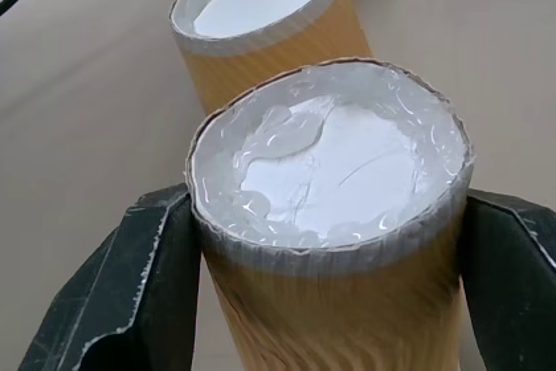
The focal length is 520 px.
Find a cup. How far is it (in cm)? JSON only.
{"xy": [330, 174], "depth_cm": 9.2}
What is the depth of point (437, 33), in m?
0.244
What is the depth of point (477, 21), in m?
0.241
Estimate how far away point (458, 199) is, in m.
0.085
